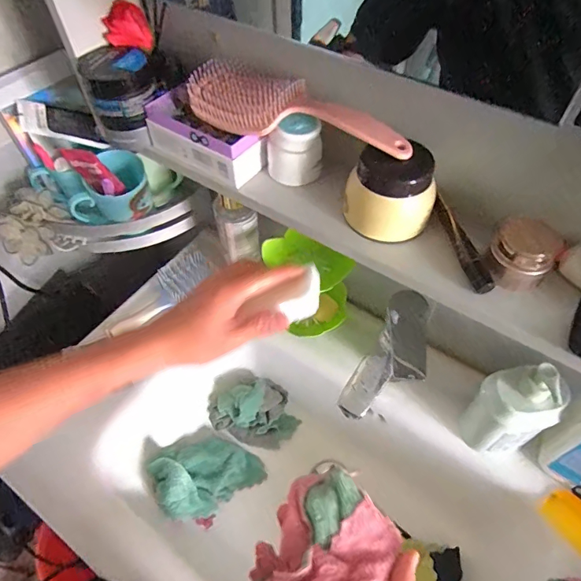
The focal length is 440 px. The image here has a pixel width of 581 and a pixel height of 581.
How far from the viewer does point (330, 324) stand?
1.985 feet

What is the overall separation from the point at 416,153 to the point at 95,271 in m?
0.656

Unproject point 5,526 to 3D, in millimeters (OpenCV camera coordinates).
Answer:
(-403, 334, 625)

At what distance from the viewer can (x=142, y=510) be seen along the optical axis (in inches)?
21.98

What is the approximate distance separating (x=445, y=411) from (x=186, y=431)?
37.4 centimetres

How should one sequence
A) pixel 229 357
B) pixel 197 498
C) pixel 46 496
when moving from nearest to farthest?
pixel 46 496 → pixel 197 498 → pixel 229 357

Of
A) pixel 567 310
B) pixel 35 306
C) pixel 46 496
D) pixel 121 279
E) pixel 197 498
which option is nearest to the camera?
pixel 567 310

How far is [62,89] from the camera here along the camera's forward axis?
1.939ft

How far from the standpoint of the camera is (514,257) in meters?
0.366

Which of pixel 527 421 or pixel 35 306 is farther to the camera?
pixel 35 306

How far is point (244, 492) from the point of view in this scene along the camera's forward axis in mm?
641

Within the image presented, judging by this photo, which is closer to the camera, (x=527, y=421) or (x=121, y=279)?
(x=527, y=421)

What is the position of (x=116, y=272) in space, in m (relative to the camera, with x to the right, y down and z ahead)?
(-0.336, -0.034, 0.849)

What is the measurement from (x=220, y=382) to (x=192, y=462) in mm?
127

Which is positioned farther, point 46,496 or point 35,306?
point 35,306

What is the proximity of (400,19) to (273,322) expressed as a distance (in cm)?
47.7

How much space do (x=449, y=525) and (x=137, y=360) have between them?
49.3 cm

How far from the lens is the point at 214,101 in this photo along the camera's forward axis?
44.2 cm

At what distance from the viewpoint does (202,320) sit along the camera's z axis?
406mm

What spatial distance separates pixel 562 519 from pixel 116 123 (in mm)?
661

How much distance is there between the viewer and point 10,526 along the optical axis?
62.7 centimetres

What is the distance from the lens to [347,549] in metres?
0.361

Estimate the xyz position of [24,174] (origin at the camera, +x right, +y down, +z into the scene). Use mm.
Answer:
(-385, -168, 639)
